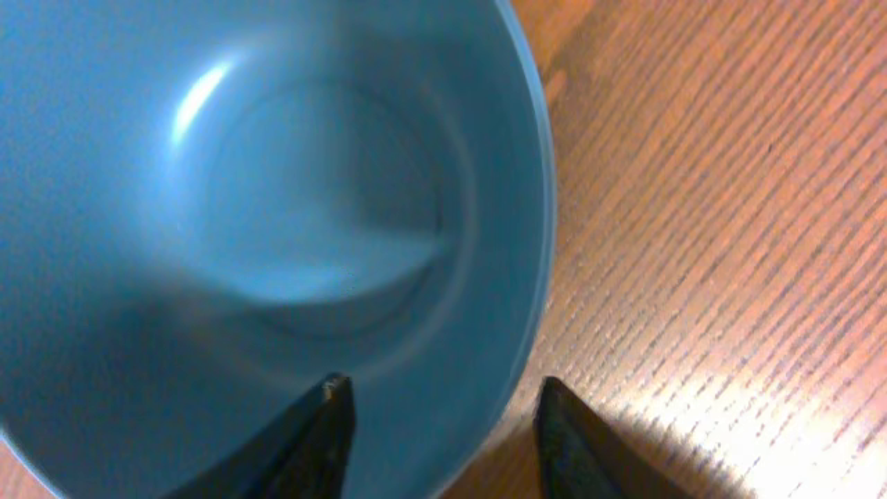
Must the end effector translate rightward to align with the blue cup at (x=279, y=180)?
no
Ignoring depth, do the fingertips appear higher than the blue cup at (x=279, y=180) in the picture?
no
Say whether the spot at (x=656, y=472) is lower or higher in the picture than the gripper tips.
lower
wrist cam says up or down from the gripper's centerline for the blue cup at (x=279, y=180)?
up
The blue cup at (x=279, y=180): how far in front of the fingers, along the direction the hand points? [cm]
8.6 centimetres
